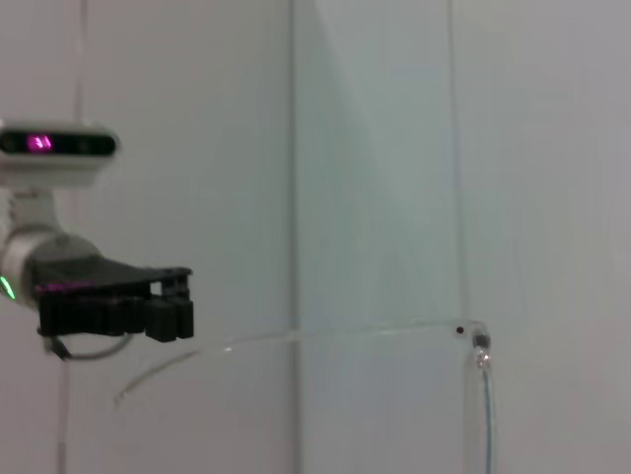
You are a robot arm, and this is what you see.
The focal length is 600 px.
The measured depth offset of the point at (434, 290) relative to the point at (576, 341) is 0.191 m.
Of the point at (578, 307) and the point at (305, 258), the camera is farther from the point at (305, 258).
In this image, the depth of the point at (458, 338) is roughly 0.661 m.
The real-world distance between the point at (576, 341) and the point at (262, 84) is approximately 0.726 m.
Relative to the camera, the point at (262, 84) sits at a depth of 1.059 m.
